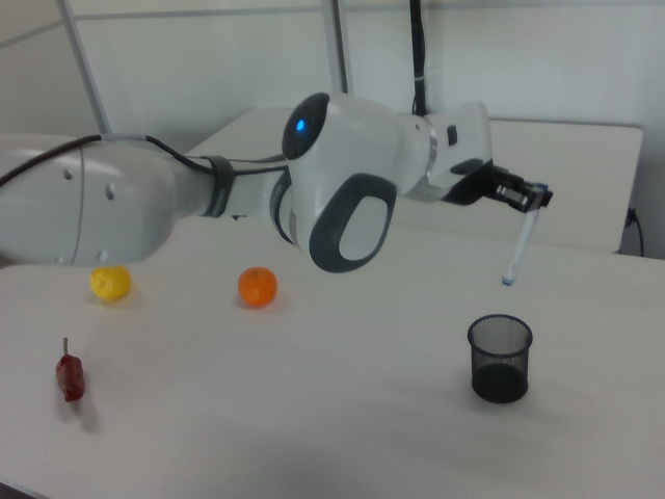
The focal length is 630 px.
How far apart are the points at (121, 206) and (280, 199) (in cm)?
20.9
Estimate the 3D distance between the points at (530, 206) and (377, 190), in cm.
20.7
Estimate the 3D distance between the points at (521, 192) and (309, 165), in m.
0.266
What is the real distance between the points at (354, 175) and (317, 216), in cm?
5.5
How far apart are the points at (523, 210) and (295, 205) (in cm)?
26.2
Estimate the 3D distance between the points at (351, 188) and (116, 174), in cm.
21.6
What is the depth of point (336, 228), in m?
0.613
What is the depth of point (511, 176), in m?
0.735
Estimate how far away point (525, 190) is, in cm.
70.4
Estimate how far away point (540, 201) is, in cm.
77.6
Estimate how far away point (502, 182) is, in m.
0.707
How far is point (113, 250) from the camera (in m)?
0.517
